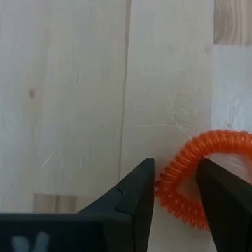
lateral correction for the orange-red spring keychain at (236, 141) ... right 2cm
